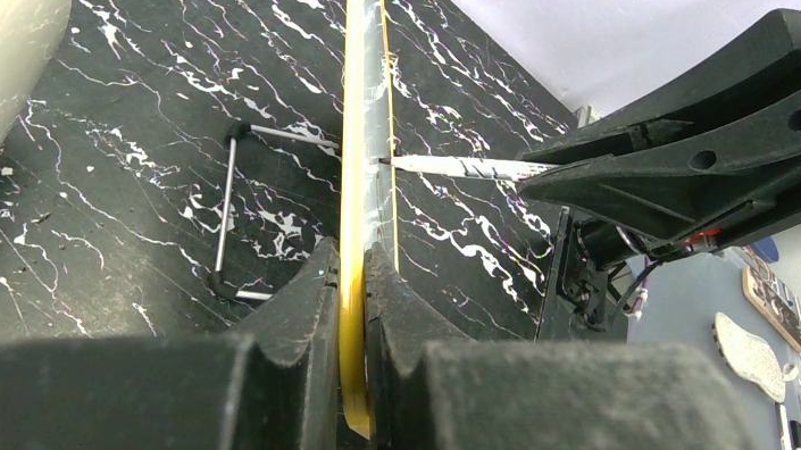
In the gripper's forward direction, the gap from the tips to the marker measures 3.3 in.
Laterally, the board located at (369, 223) lies away from the gripper tips by 0.2 in right.
For alignment with the marker, the direction of travel is right.
